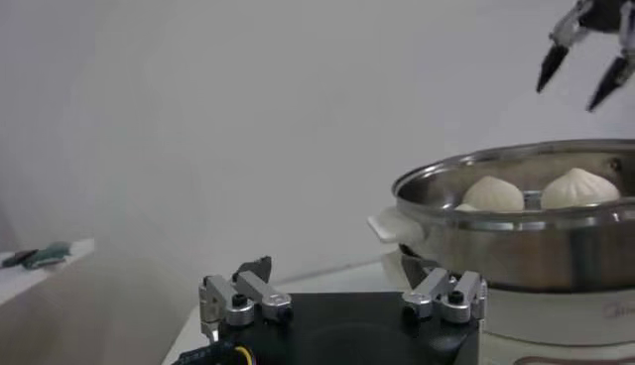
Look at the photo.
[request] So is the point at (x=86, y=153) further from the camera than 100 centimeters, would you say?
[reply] Nope.
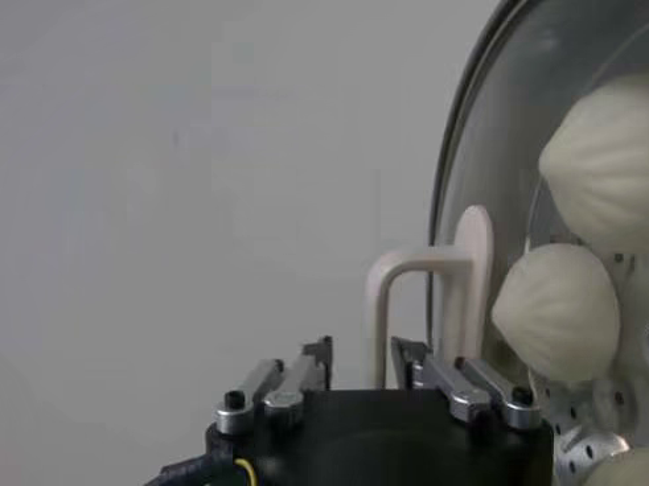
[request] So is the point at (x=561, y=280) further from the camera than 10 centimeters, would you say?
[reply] Yep.
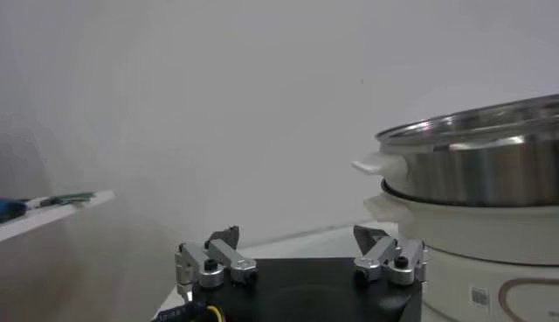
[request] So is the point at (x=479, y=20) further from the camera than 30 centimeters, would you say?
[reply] Yep.
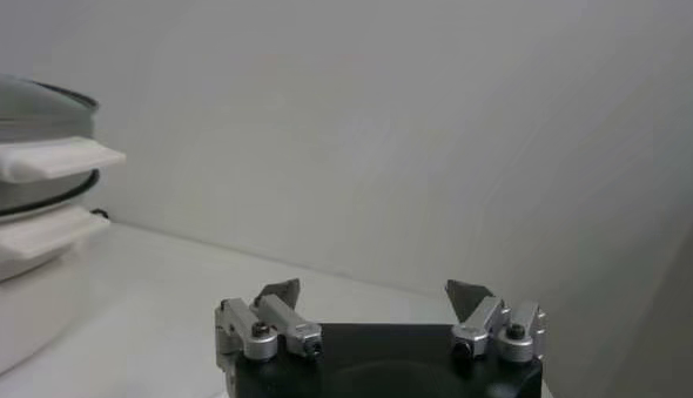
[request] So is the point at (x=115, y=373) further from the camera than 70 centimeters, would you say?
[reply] Nope.
